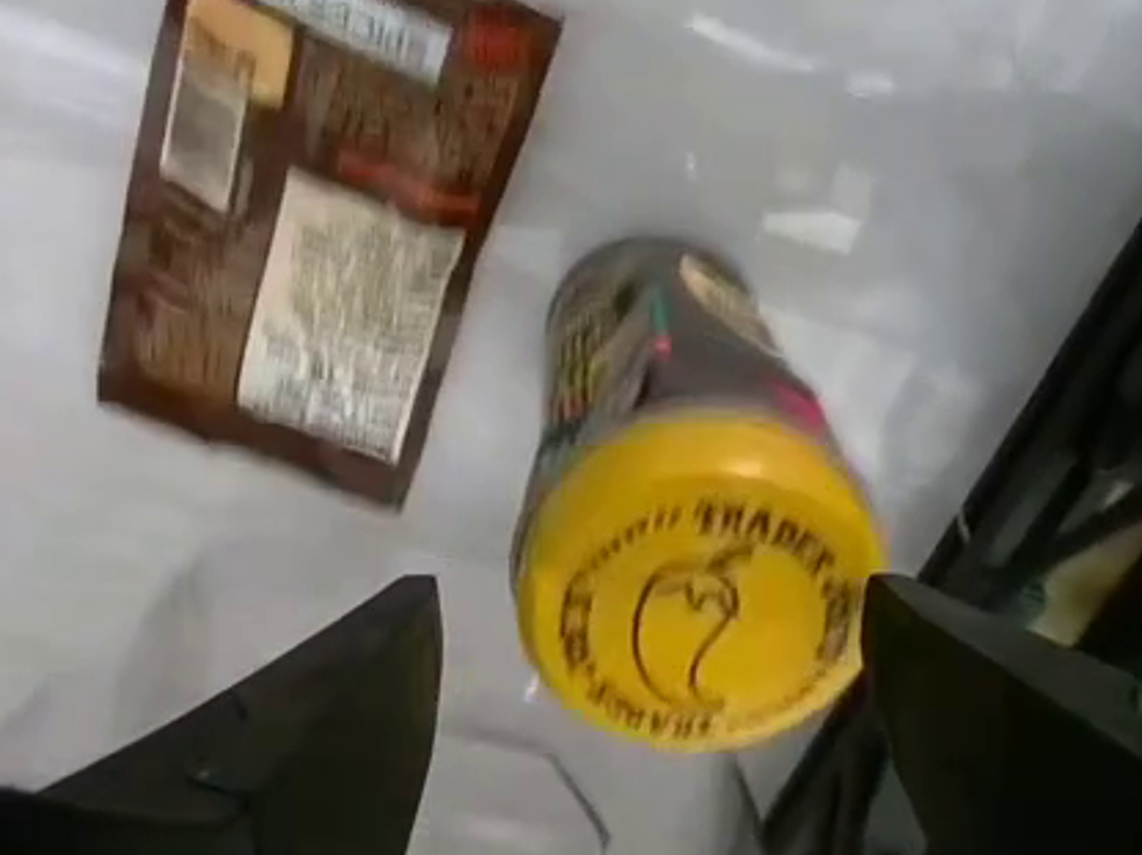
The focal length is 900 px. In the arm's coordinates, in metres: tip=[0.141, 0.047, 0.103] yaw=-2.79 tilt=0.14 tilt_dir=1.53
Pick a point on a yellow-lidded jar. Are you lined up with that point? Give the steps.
Yellow-lidded jar: at (697, 600)
Spot straight below the gripper: (666, 610)
Error right in the picture ≈ 0.004 m
Error up in the picture ≈ 0.001 m
Picture right, in the arm's axes = (cos(yaw), sin(yaw)) = (cos(-2.79), sin(-2.79)) = (-0.939, -0.344)
Picture up, in the arm's axes = (-sin(yaw), cos(yaw)) = (0.344, -0.939)
Move = error right × picture right + error up × picture up = 0.004 × (-0.939, -0.344) + 0.001 × (0.344, -0.939) = (-0.003, -0.002) m
Target = tip + move = (0.141, 0.047) + (-0.003, -0.002) = (0.138, 0.045) m
Length of the move = √((-0.003)² + (-0.002)²) = 0.004 m
Lined up (within 0.02 m)? 0.004 < 0.02, so yes
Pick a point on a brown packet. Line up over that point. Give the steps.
Brown packet: at (328, 237)
Spot straight below the gripper: (666, 610)
Error right in the picture ≈ -0.069 m
Error up in the picture ≈ 0.020 m
Picture right, in the arm's axes = (cos(yaw), sin(yaw)) = (cos(-2.79), sin(-2.79)) = (-0.939, -0.344)
Picture up, in the arm's axes = (-sin(yaw), cos(yaw)) = (0.344, -0.939)
Move = error right × picture right + error up × picture up = -0.069 × (-0.939, -0.344) + 0.020 × (0.344, -0.939) = (0.072, 0.005) m
Target = tip + move = (0.141, 0.047) + (0.072, 0.005) = (0.213, 0.052) m
Length of the move = √(0.072² + 0.005²) = 0.072 m
Lined up before moving (within 0.02 m)? 0.072 ≥ 0.02, so no
